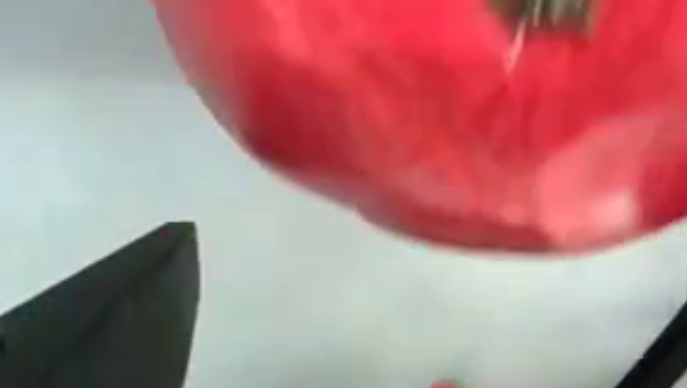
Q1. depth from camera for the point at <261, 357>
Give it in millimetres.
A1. 191 millimetres

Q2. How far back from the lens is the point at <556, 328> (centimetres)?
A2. 20.7 centimetres

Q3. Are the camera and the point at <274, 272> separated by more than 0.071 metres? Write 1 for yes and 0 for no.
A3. 1

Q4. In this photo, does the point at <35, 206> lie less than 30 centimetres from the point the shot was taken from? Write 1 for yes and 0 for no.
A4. 1

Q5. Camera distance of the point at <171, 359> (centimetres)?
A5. 9.7 centimetres

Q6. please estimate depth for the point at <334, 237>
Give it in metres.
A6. 0.170 metres

